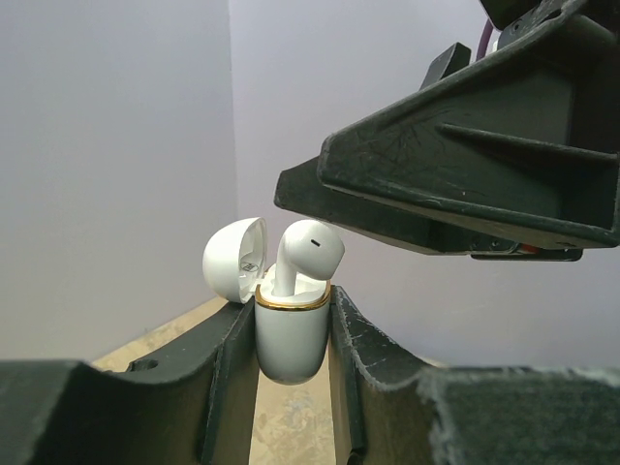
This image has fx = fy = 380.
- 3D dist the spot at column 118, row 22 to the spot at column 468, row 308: 75.0 centimeters.
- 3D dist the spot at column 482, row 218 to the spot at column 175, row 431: 8.6 centimeters.
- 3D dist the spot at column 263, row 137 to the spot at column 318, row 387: 51.3 centimeters.
